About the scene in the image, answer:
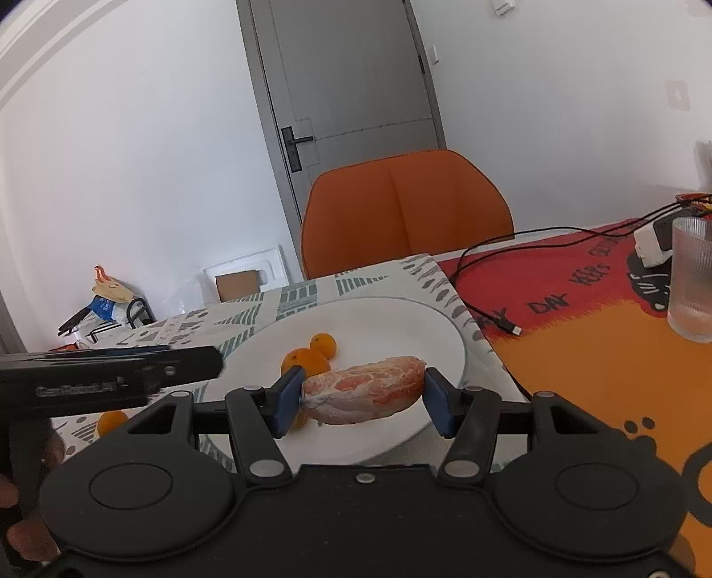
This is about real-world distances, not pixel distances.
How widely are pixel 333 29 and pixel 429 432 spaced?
1.798 metres

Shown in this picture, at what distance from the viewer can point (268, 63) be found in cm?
131.1

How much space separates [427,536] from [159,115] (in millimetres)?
1964

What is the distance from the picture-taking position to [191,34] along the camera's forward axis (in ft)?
3.849

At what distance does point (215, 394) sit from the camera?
0.237 metres

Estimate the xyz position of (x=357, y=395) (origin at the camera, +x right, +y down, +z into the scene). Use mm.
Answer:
(-3, 36, 114)

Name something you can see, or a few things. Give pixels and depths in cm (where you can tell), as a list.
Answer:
- small orange (111, 421)
- plate (401, 320): 29.2 cm
- peeled pinkish citrus segment (363, 395): 11.4 cm
- black cable (503, 323)
- oranges (307, 358)

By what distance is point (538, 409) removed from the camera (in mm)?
77

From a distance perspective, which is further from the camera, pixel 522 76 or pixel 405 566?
pixel 522 76

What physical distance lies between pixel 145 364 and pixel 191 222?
172.7cm

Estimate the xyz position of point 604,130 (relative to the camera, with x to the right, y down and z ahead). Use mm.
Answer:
(535, -366, 534)

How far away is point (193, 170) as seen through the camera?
1480 mm

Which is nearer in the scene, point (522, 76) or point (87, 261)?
point (522, 76)

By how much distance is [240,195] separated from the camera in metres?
1.565

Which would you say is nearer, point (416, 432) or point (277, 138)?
point (416, 432)

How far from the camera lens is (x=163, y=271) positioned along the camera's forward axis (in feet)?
5.405

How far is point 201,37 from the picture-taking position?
3.918ft

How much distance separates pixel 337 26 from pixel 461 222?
1359 mm
